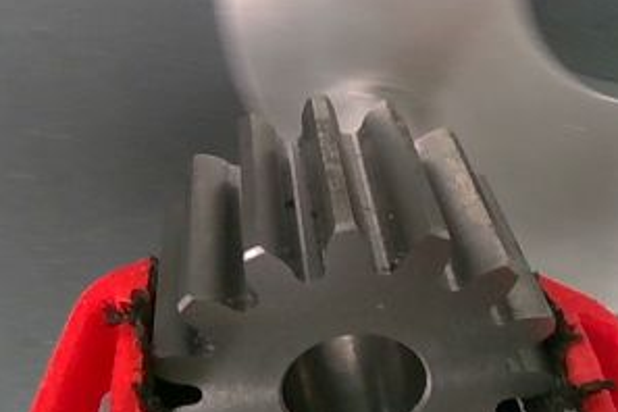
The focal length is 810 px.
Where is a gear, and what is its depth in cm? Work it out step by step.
Pixel: (356, 319)
Edge pixels: (159, 374), (513, 239)
Size in pixels = √((513 − 159)² + (374 − 239)²) = 379 px
Actual size ≈ 3.7 cm
Distance from the camera = focal length × actual size / size in pixels = 810 × 3.7 / 379 = 7.9 cm
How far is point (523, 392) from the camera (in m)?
0.08
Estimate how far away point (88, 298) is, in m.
0.08
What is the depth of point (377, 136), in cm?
8.8
